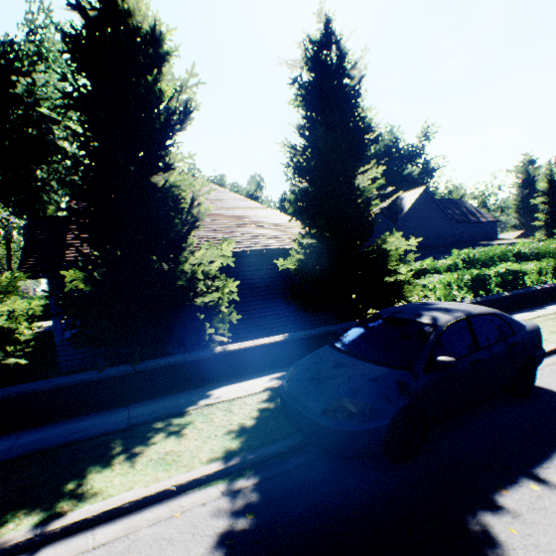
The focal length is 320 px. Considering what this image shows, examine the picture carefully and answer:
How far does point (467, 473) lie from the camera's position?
367 cm

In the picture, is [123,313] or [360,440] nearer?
[360,440]

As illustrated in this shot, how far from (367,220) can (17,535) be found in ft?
32.1

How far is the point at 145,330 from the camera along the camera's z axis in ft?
25.5

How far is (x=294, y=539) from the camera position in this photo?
9.52ft

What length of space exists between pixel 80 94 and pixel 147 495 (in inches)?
330

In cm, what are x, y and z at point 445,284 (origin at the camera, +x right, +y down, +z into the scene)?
(638, 27, 1240)

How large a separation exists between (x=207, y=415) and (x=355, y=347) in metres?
2.88

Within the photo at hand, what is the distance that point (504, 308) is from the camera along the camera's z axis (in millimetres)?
12909

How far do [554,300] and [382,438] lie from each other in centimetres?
1557

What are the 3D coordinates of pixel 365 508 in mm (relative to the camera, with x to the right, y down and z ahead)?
(905, 2394, 3225)

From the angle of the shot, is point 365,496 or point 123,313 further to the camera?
point 123,313

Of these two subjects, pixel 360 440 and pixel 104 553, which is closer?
pixel 104 553

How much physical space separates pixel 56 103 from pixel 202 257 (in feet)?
26.2

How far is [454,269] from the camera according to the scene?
24637mm

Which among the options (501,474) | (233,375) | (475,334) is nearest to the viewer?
(501,474)

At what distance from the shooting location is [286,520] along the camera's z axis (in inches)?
124

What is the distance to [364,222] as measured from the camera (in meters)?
10.8

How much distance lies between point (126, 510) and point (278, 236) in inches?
433

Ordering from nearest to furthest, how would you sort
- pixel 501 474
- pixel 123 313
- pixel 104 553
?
pixel 104 553 → pixel 501 474 → pixel 123 313

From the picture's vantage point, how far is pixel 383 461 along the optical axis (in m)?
4.01

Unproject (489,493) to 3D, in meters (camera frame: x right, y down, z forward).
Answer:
(2.21, 2.26, 3.31)

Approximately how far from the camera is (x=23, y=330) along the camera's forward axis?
22.1ft
